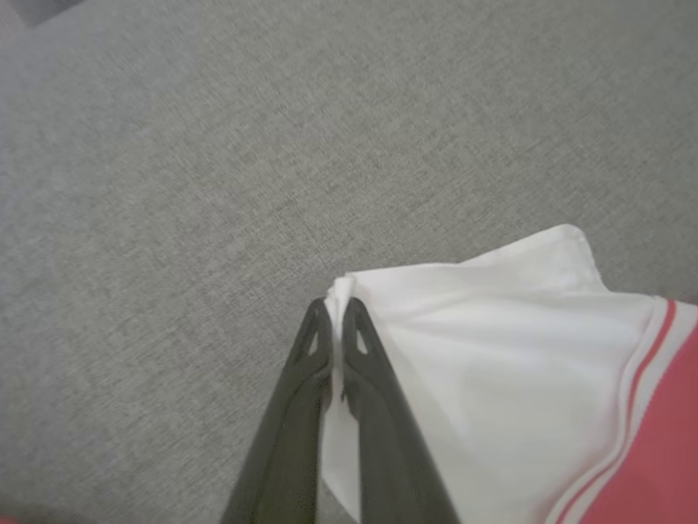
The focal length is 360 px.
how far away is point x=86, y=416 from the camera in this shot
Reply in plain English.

Roughly 107 mm.

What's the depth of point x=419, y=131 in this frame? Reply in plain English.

Roughly 141 mm from the viewpoint.

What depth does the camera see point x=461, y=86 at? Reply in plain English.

Somewhere near 148 mm.

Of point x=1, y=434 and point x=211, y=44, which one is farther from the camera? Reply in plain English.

Point x=211, y=44 is the more distant one.

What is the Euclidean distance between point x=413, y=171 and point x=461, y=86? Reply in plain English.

roughly 44 mm

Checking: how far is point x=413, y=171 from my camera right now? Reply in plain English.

Around 137 mm.

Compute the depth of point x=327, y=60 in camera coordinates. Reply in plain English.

About 145 mm.

